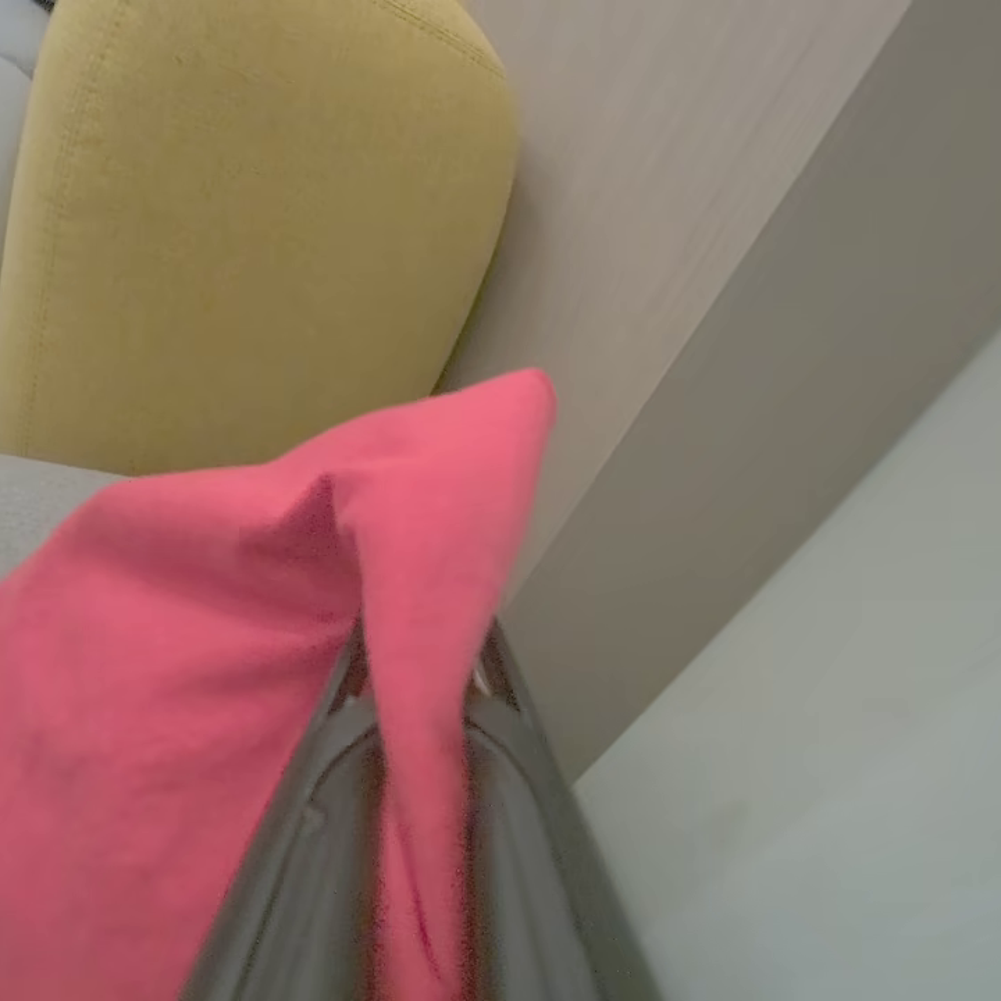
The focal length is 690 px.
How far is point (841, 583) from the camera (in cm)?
51.3
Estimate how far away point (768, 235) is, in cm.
34.2
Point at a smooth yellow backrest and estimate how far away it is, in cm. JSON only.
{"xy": [266, 168], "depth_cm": 39.9}
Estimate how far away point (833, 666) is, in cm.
51.1
